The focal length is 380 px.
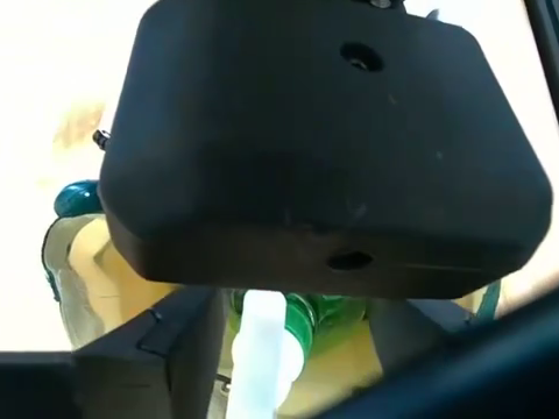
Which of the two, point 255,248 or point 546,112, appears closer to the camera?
point 255,248

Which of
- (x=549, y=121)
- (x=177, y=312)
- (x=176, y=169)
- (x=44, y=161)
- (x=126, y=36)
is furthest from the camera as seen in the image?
(x=126, y=36)

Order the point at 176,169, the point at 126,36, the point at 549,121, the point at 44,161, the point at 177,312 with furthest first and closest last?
the point at 126,36 → the point at 44,161 → the point at 549,121 → the point at 177,312 → the point at 176,169

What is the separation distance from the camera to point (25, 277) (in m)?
0.31

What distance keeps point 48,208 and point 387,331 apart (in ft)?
1.12

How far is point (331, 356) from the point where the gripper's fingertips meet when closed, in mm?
145

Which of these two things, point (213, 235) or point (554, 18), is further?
point (554, 18)

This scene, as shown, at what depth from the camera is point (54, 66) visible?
1.330ft

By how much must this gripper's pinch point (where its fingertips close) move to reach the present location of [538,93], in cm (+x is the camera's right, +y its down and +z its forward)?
(21.5, -11.9, 22.1)

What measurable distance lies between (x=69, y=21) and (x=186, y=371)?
0.50m

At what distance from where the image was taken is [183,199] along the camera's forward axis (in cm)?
4.4

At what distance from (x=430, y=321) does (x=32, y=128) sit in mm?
427

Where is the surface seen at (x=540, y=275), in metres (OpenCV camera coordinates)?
(0.184, 0.047, 0.273)

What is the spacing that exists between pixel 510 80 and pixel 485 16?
78 millimetres

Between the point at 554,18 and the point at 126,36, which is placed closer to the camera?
the point at 554,18

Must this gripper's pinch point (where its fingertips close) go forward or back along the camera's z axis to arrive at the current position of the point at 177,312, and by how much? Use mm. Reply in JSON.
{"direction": "back", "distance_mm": 38}

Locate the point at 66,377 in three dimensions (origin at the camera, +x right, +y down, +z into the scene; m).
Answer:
(-0.020, 0.016, 0.034)

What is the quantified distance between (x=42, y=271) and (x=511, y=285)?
0.37m

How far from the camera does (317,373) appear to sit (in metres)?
0.23

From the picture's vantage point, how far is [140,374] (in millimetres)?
46

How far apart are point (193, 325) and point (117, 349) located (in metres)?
0.01

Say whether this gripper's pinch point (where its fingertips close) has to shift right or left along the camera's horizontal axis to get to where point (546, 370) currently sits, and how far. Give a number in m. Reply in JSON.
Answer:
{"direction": "right", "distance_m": 0.029}

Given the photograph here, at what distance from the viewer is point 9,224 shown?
33.2 cm

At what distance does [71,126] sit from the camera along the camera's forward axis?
1.211 ft

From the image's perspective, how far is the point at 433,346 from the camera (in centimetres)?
7.0

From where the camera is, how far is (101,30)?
1.377ft

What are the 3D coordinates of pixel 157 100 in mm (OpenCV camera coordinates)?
(-16, -15, 50)
